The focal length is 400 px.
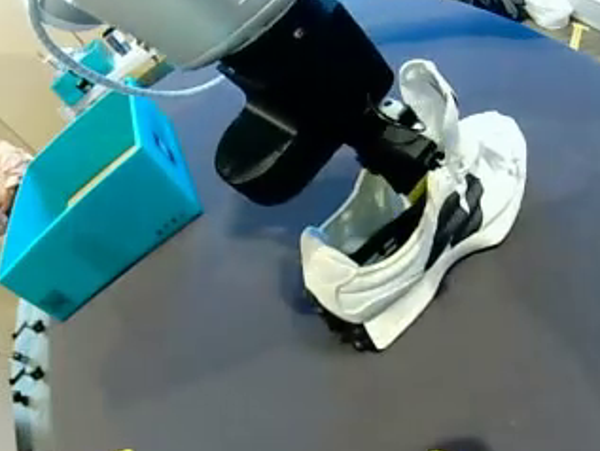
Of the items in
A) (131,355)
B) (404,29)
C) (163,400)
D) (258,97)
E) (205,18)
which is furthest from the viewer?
(404,29)

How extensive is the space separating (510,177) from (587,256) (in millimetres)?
107

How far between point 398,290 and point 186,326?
25.6 centimetres

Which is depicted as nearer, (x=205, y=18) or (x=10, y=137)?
(x=205, y=18)

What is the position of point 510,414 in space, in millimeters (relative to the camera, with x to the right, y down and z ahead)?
(169, 139, 258)

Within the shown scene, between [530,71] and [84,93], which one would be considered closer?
[530,71]

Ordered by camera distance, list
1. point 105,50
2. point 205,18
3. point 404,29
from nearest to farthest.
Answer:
point 205,18
point 404,29
point 105,50

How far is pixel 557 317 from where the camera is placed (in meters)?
0.29

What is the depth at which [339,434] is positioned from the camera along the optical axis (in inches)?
11.86

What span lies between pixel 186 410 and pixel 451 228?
315 mm

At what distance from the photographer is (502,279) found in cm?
33.1

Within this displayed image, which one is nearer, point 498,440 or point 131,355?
point 498,440

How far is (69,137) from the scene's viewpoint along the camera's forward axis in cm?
73.2

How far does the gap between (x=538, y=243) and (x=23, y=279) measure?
644mm

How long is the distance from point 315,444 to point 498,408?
0.16 metres

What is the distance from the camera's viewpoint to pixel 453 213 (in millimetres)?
317

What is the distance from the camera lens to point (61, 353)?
512 mm

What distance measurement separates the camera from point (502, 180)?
33.3 centimetres

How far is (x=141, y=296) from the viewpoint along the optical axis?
50.7 centimetres

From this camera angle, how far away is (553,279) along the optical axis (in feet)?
1.02

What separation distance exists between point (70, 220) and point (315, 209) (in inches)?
12.46

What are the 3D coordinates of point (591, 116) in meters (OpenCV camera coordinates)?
(0.369, -0.161, 0.402)

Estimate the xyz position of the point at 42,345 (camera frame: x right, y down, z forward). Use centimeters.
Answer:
(-144.9, 60.8, 183.7)
